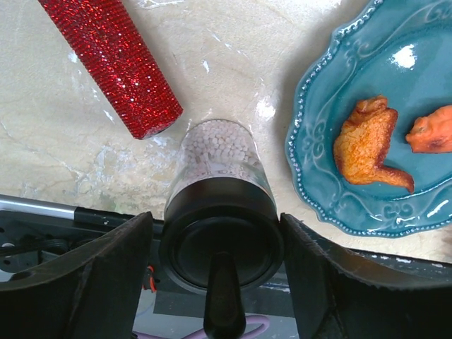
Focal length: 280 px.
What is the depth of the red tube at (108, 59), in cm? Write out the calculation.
Real size ≈ 3.7 cm
Endpoints: (89, 73), (141, 36)
Apparent size = √((141 − 89)² + (73 − 36)²) = 64 px
Depth = focal length × real size ÷ apparent size = 280 × 3.7 ÷ 64 = 16.2 cm
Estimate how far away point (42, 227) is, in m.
0.248
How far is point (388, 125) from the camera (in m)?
0.188
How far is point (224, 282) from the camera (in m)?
0.101
